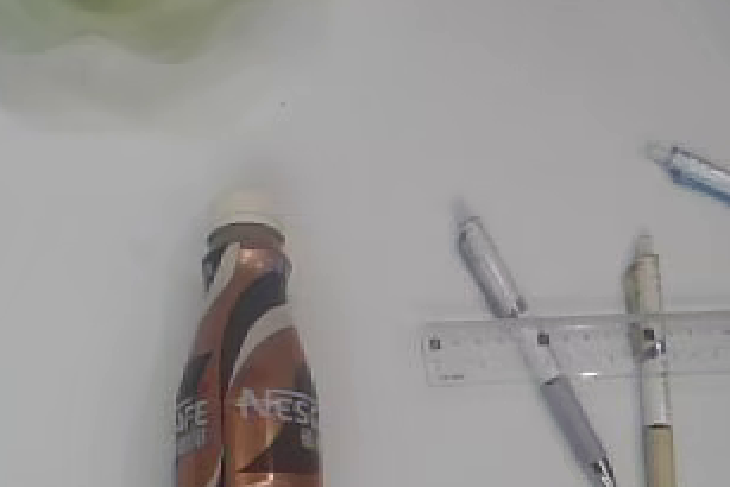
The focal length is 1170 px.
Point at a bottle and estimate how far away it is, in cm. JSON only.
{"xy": [243, 414], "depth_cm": 43.7}
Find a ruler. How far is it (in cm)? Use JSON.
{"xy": [705, 340], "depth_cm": 53.7}
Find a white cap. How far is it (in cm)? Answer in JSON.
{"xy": [243, 205], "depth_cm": 48.9}
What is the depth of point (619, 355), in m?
0.526
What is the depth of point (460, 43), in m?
0.584
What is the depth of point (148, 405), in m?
0.489
